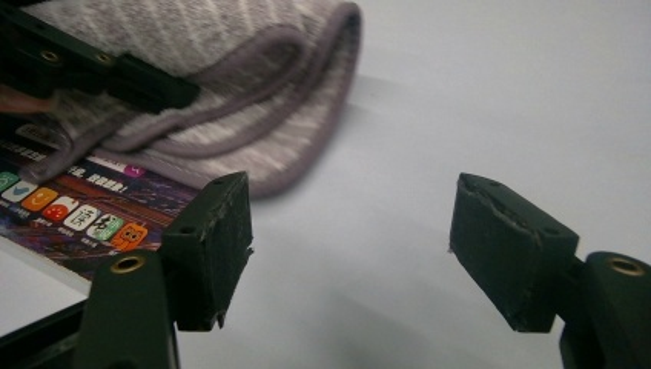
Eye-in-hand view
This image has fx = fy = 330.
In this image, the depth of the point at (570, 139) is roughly 187 mm.
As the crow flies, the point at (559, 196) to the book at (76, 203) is 232 mm.
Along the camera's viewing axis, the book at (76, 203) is 157 mm out.
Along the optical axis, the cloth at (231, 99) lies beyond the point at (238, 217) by 91 mm.
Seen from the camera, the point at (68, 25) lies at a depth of 154 mm.
